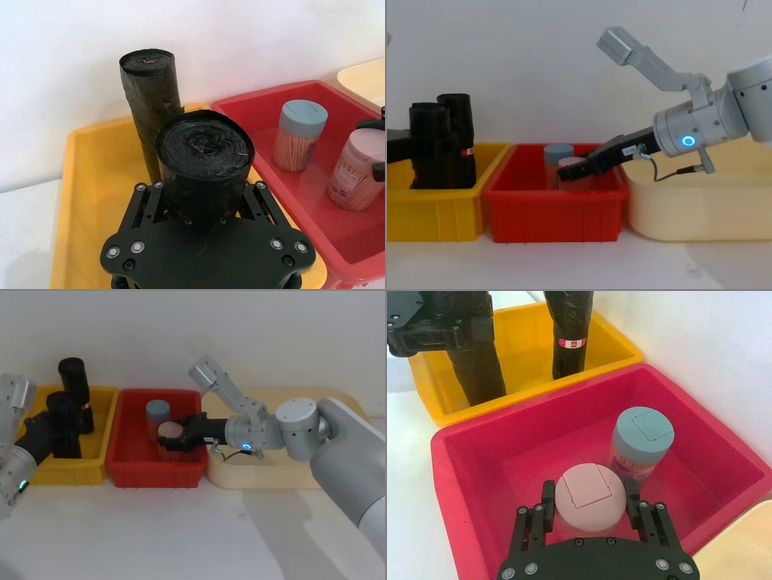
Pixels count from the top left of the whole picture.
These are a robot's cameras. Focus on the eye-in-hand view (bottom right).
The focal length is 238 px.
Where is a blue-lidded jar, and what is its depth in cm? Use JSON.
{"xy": [642, 432], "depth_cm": 19.3}
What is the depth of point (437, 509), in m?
0.226
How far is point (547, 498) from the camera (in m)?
0.150
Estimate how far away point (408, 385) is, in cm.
32.0
